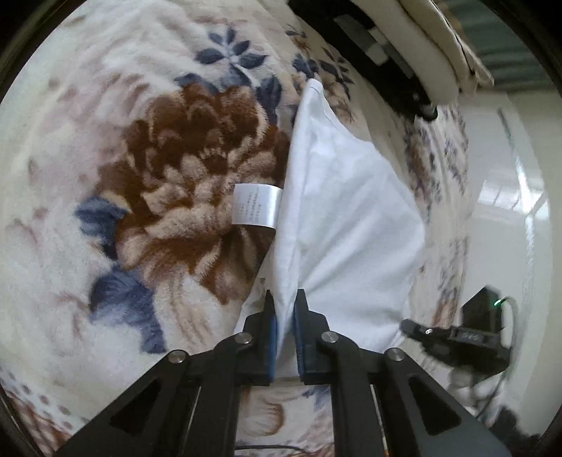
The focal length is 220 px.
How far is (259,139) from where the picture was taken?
149 millimetres

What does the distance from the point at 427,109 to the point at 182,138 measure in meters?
0.387

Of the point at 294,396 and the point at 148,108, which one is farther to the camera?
the point at 294,396

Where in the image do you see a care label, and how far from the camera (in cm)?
(258, 209), 12.3 cm

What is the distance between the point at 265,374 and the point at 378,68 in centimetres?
37.2

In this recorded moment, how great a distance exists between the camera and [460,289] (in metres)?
0.546

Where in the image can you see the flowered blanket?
(105,148)

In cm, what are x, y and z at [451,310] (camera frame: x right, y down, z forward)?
(53.8, 23.2, 49.9)

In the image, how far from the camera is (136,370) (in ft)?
0.313

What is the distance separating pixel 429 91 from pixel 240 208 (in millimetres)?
346

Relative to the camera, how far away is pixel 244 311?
139 mm

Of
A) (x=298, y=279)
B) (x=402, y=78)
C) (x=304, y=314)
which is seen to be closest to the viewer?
(x=304, y=314)

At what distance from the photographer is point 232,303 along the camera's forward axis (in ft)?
0.447

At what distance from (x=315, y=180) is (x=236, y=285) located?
3.46 inches

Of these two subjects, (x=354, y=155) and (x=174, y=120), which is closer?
(x=174, y=120)

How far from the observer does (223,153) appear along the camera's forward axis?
0.134 metres

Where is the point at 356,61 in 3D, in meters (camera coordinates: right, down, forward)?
(0.109, -0.260, 0.224)

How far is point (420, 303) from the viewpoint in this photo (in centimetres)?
32.8

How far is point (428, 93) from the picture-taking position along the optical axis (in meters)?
0.226
